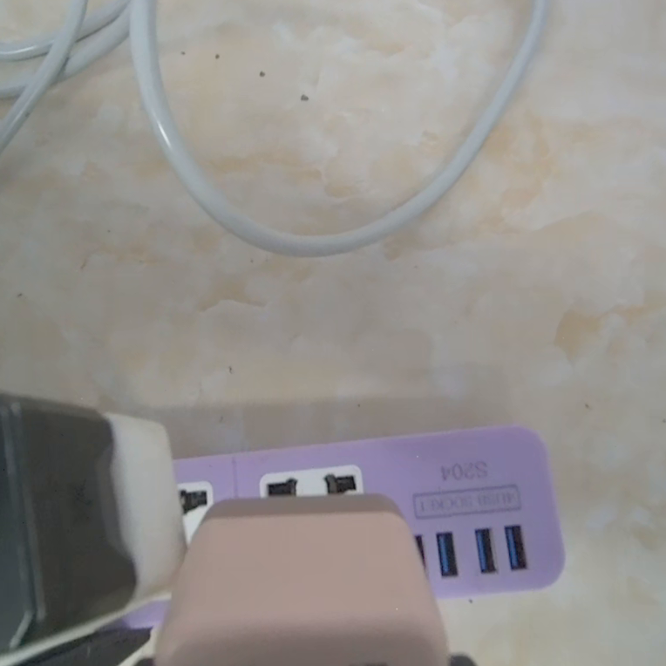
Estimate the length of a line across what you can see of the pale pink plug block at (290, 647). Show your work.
True size ≈ 4.0 cm
Endpoints: (153, 654), (447, 641)
Size in pixels = √((447 - 153)² + (654 - 641)²) = 294 px
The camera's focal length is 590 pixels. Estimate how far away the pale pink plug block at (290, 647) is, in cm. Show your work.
Depth = focal length · true size / size in pixels = 590 · 4.0 / 294 = 8.0 cm
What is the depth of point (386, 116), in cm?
25.4
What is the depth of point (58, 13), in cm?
27.7
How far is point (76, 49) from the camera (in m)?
0.272
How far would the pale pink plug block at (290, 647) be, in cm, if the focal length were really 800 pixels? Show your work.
Depth = focal length · true size / size in pixels = 800 · 4.0 / 294 = 10.9 cm
